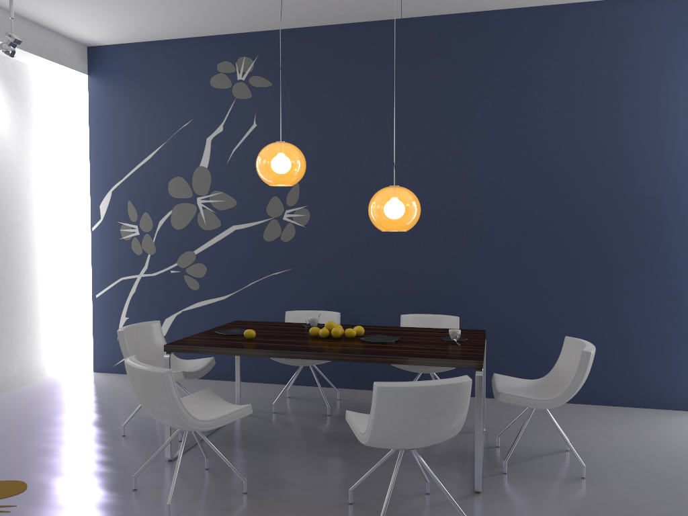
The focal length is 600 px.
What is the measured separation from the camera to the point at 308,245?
583 centimetres

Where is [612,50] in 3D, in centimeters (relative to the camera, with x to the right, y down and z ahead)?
(229, -178, 509)

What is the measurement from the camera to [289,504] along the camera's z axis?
3335mm

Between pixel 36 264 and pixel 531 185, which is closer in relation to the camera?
pixel 531 185

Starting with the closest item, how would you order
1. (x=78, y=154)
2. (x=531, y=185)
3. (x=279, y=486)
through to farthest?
(x=279, y=486), (x=531, y=185), (x=78, y=154)

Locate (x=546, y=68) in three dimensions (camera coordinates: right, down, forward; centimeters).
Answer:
(178, -166, 522)

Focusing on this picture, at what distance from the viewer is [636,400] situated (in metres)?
5.15

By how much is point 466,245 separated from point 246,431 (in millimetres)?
2523

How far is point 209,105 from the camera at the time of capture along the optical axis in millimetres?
6027

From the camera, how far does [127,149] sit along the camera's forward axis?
628cm

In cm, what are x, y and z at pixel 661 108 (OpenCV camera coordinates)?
(267, -126, 501)

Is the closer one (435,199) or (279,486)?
(279,486)

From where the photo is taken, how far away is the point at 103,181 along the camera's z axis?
6.37 m

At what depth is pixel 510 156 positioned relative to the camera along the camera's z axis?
5326 mm

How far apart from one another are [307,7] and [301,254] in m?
2.26

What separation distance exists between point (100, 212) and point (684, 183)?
222 inches

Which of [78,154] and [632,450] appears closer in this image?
[632,450]

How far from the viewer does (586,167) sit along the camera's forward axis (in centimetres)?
518

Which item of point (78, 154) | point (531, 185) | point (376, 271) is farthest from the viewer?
point (78, 154)

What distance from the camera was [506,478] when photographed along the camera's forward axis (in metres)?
3.68

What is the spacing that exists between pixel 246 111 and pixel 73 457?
11.5ft

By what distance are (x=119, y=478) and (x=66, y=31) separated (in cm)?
442

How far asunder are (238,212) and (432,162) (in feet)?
6.51
